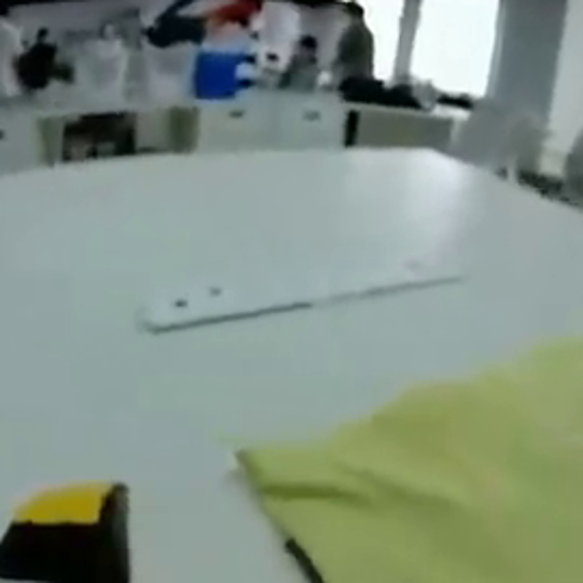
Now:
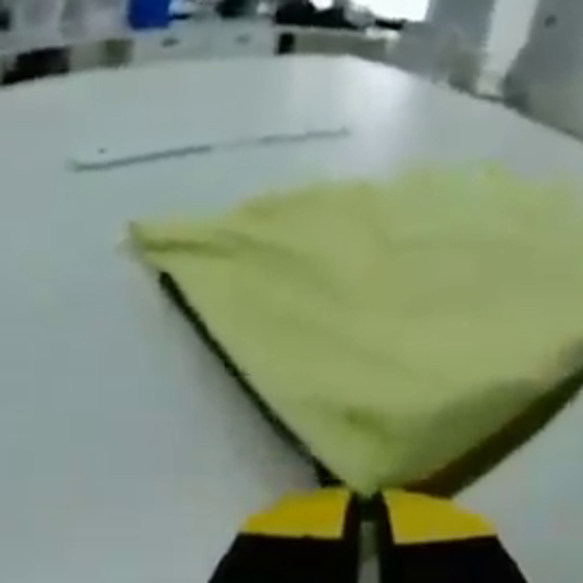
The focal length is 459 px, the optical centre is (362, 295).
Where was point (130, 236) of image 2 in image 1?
[241, 468]
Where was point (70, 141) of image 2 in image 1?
[139, 270]
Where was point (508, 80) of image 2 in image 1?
[572, 159]
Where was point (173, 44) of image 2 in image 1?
[240, 116]
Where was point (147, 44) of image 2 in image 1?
[214, 114]
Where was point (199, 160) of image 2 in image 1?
[298, 325]
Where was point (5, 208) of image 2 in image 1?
[68, 376]
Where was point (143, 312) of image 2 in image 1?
out of view
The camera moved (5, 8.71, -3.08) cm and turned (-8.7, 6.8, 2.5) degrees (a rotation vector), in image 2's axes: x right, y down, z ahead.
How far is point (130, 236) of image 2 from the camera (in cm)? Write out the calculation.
Match in image 1: (241, 468)
Lens distortion: too large to triangulate
Depth by eye: about 24.2 cm
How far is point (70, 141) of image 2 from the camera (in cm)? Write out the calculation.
Match in image 1: (139, 270)
Lens distortion: too large to triangulate
Depth by eye: about 37.3 cm
